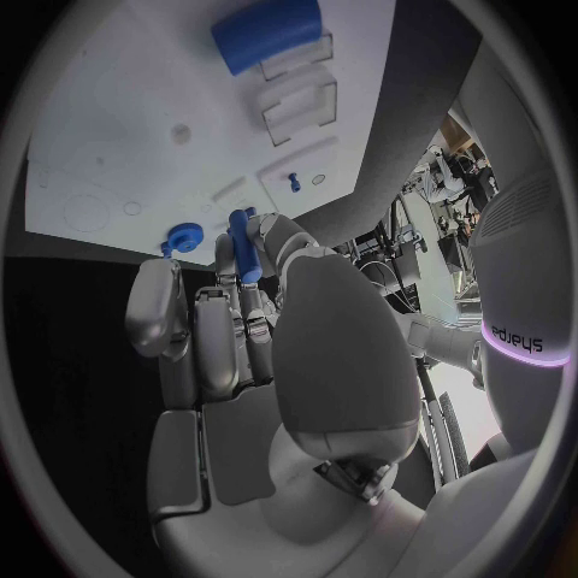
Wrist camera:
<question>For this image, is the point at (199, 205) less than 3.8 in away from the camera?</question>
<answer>No</answer>
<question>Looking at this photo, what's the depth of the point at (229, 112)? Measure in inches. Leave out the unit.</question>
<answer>4.1</answer>
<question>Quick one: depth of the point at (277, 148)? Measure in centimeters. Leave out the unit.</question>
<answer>16.3</answer>
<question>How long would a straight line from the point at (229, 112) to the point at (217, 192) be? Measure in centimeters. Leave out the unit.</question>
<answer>9.6</answer>
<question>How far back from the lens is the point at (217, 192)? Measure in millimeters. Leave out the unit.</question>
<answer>188</answer>
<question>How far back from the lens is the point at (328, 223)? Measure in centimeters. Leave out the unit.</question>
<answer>45.7</answer>
